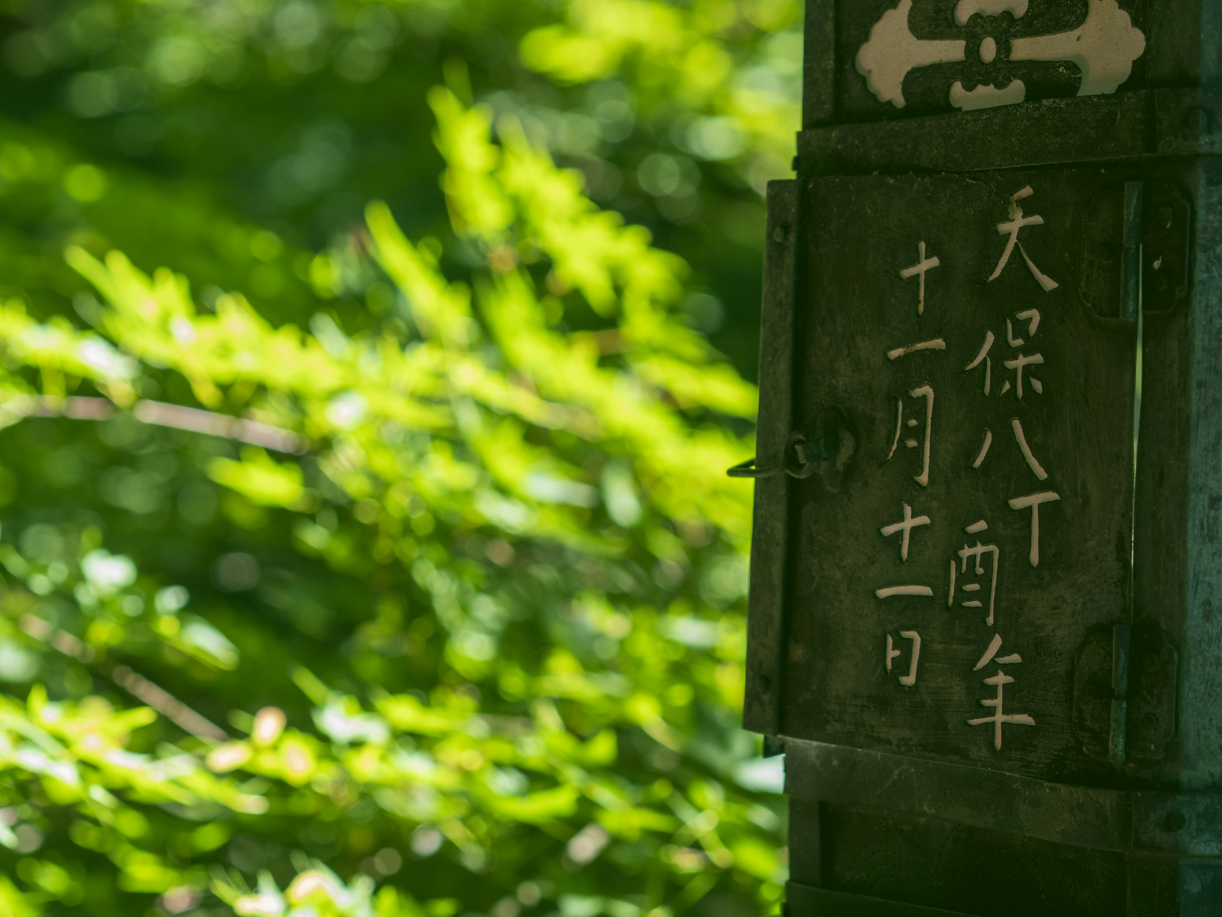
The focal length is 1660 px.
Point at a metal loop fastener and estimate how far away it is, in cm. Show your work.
Position in the image: (790, 460)
Edge pixels: (730, 476), (826, 448)
Size in pixels = sqrt((826 - 730)^2 + (476 - 448)^2) = 100 px
Physical size: about 5.3 cm
Depth = focal length * physical size / size in pixels = 1660 * 5.3 / 100 = 88.0 cm
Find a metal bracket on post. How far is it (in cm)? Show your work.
Position in the image: (1124, 693)
Edge pixels: (1123, 765), (1126, 624)
Size in pixels = sqrt((1126 - 1123)^2 + (765 - 624)^2) = 141 px
Physical size: about 6.6 cm
Depth = focal length * physical size / size in pixels = 1660 * 6.6 / 141 = 77.7 cm
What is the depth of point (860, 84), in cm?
88.9
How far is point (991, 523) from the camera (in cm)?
82.4
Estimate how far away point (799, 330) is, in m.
0.892
